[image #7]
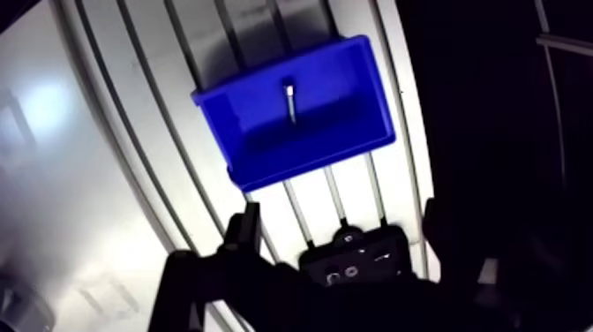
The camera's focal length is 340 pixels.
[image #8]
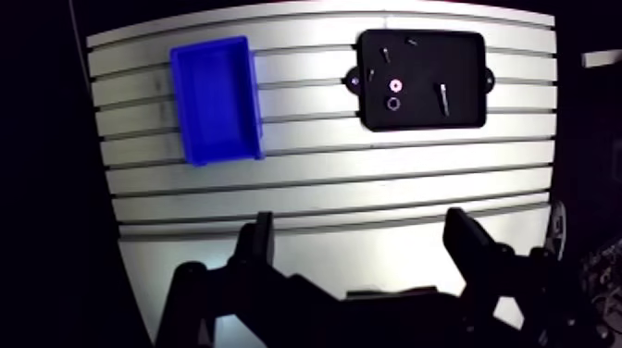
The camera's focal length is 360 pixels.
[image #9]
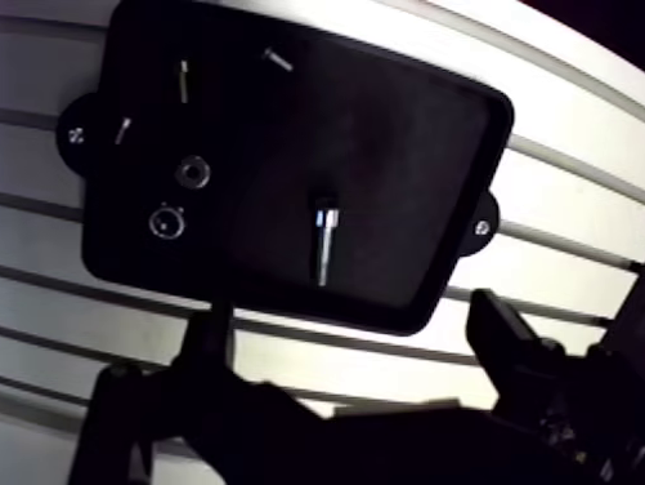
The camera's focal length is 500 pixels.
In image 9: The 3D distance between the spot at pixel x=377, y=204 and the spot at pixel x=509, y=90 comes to 9.6cm.
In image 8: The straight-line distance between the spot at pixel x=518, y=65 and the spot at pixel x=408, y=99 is 21.7cm.
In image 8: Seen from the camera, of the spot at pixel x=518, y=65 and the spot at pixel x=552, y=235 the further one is the spot at pixel x=552, y=235.
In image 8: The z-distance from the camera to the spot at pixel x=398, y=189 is 54.7cm.
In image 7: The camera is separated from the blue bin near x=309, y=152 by 32.6cm.
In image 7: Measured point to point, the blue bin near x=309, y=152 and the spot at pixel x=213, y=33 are 15.6cm apart.
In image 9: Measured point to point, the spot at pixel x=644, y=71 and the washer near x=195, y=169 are 27.7cm apart.
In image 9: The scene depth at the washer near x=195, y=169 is 23.8cm.
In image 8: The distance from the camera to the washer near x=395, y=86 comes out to 49.4cm.
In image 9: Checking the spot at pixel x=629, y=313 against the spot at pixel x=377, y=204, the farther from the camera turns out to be the spot at pixel x=629, y=313.
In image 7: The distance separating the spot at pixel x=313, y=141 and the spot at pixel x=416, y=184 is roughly 16.2cm.
